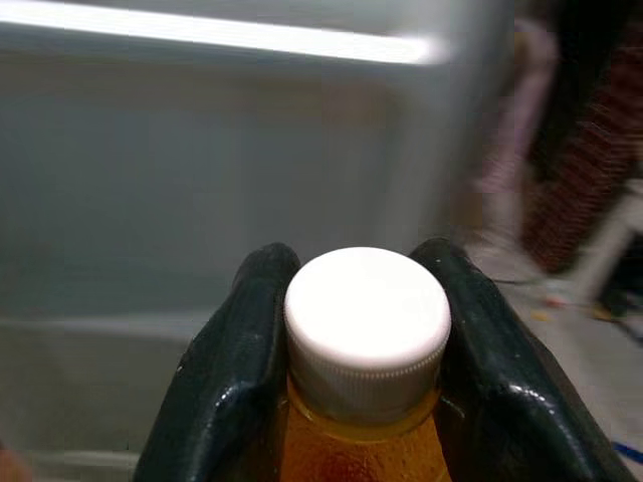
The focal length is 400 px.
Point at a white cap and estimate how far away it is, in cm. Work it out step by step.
Position in the image: (369, 316)
Opposite edges: (368, 248), (368, 425)
Size in pixels = 425 − 248 = 177 px
Real size ≈ 3.1 cm
Depth = focal length × real size / size in pixels = 400 × 3.1 / 177 = 7.0 cm
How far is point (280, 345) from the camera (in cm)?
6.4
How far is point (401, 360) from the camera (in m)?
0.060
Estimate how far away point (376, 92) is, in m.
0.191
